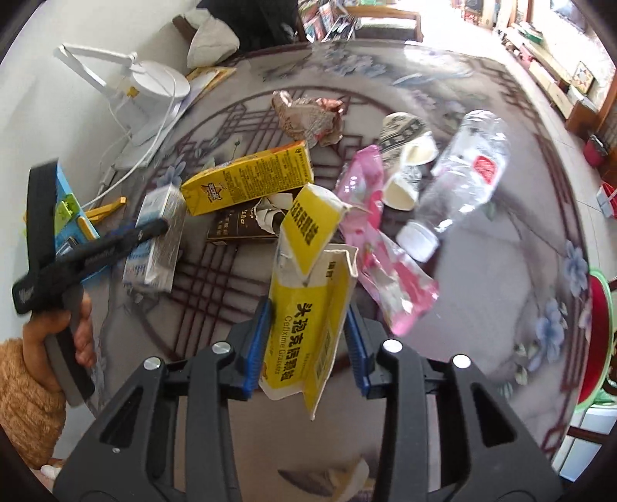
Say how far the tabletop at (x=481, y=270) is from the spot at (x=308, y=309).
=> 6.7 inches
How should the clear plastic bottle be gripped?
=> Grip it gently around its body so that the thin plastic doesn't crush.
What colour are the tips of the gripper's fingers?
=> Blue
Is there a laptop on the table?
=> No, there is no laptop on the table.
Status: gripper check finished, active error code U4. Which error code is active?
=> The active error code is U4.
